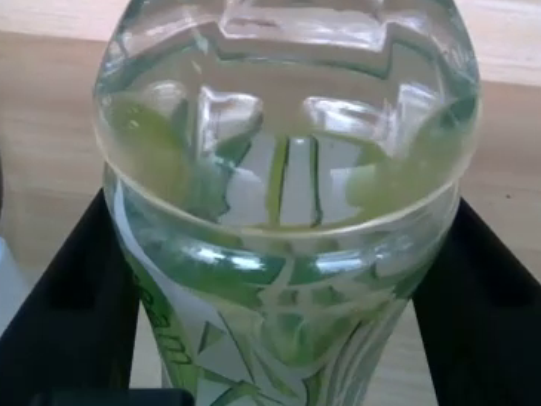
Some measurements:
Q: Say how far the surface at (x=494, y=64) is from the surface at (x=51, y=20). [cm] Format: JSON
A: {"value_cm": 42.6}
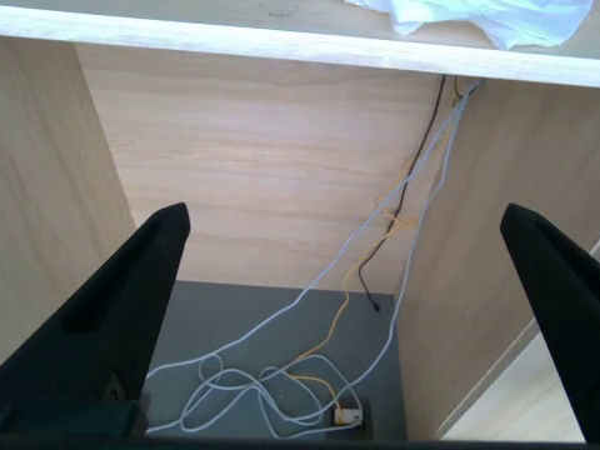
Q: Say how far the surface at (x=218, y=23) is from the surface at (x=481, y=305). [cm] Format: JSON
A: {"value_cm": 66.8}
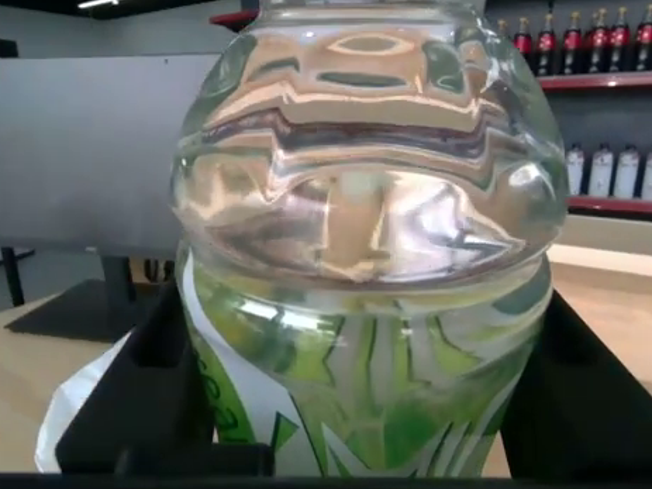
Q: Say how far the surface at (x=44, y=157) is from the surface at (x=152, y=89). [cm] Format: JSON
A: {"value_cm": 21.8}
